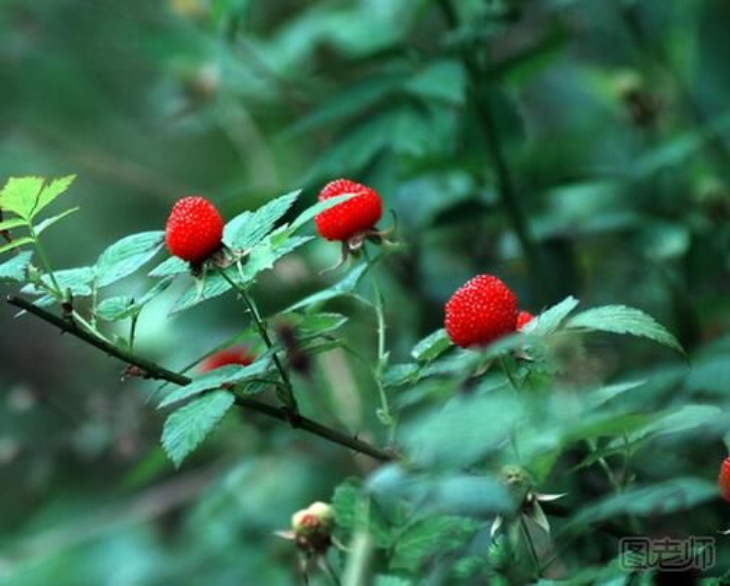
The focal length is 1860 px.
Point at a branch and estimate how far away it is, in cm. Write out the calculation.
Position in the image: (186, 379)
Edge pixels: (9, 301), (394, 457)
Apparent span = √((394 - 9)² + (457 - 301)²) = 415 px
Physical span ≈ 10.2 cm
Distance = focal length · physical span / apparent span = 1860 · 10.2 / 415 = 45.7 cm
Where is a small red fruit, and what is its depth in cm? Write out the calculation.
Position in the image: (481, 311)
Edge pixels: (451, 337), (509, 288)
Apparent span = √((509 - 451)² + (337 - 288)²) = 76 px
Physical span ≈ 1.8 cm
Distance = focal length · physical span / apparent span = 1860 · 1.8 / 76 = 44.1 cm
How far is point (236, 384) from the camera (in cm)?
45.2
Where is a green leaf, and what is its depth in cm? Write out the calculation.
Position in the image: (648, 501)
Edge pixels: (571, 520), (716, 486)
Apparent span = √((716 - 571)² + (520 - 486)²) = 149 px
Physical span ≈ 3.4 cm
Distance = focal length · physical span / apparent span = 1860 · 3.4 / 149 = 42.4 cm
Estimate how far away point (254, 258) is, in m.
0.455
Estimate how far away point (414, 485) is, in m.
0.388
